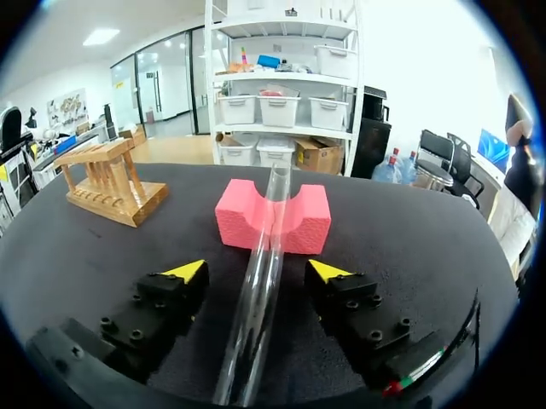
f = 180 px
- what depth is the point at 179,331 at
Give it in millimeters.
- 59 millimeters.
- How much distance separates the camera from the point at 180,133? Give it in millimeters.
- 3459 millimeters.
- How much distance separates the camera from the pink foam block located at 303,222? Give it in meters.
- 0.117 meters.
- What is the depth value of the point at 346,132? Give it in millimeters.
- 1207 millimeters.
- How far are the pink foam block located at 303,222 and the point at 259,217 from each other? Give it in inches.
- 1.3 inches.
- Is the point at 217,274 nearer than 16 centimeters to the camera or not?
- Yes.
